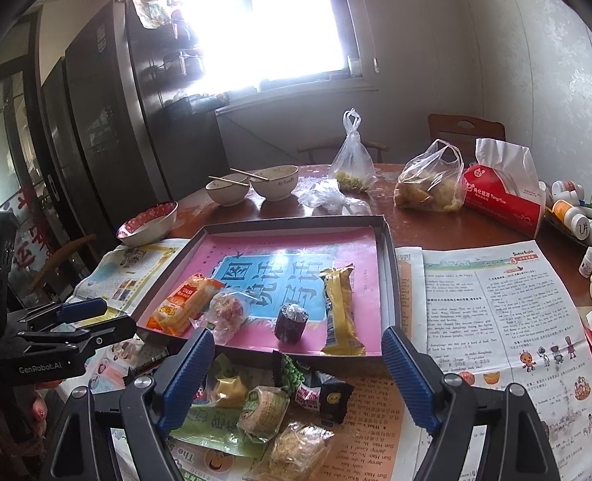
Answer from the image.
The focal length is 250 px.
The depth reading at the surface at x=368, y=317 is 232 mm.
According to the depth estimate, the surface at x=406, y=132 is 1147 mm from the camera.
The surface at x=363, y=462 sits 124 mm from the camera.
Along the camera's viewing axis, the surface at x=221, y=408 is 166 mm out.
